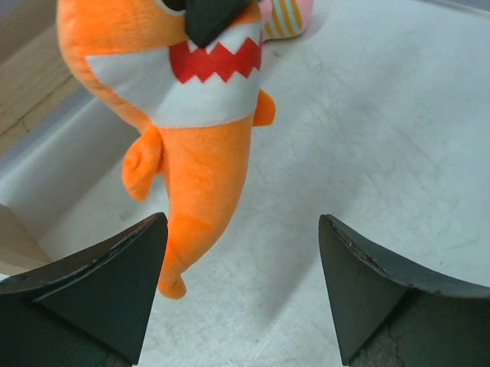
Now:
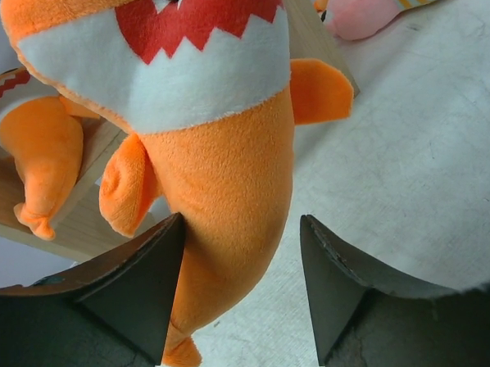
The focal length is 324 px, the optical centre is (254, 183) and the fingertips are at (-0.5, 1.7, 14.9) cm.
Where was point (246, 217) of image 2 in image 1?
[232, 183]
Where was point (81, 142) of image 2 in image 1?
out of view
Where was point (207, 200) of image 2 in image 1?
[210, 173]
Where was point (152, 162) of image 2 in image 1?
[166, 147]
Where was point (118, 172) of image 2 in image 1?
[140, 154]
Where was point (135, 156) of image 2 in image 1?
[156, 143]
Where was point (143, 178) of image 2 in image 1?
[159, 159]
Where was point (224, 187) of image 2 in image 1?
[222, 164]
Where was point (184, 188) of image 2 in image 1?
[193, 165]
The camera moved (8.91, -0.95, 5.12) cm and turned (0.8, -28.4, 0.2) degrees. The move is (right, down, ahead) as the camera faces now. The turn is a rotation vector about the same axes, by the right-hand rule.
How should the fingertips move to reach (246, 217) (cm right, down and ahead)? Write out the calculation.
In image 1: (232, 183)
Lens distortion: small
Corrected for the turn = (232, 183) rotated by (-0.8, 28.4, -0.2) degrees = (402, 188)
Disparity in x = 402 - 246 = 156 px
Pixels from centre = 402 - 254 = 148 px
Depth = (focal length * move right - pixels from centre * move ahead) / disparity = (324 * 8.91 - 148 * 5.12) / 156 = (2886.84 - 757.76) / 156 = 2129.08 / 156 = 13.6 cm
Right of the camera = (x - centre x) * depth / focal length = (246 - 254) * 13.6 / 324 = -0.3 cm
Down from the camera = (y - centre y) * depth / focal length = (217 - 183) * 13.6 / 324 = 1.4 cm
Offset = (right, down, depth) - fingertips = (-0.3, 1.4, 13.6) - (-0.5, 1.7, 14.9) = (0.2, -0.3, -1.3) cm
Is that point where the fingertips would close? maybe
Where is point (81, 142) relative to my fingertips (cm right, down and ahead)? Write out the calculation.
In image 1: out of view, so can't triangulate
Estimated depth ~ 33.9 cm
Right of the camera ~ -18.4 cm
Down from the camera ~ -4.2 cm
Offset = (right, down, depth) - fingertips = (-18.4, -4.2, 33.9) - (-0.5, 1.7, 14.9) = (-17.9, -5.9, 19.0) cm
Is that point where the fingertips would close? no
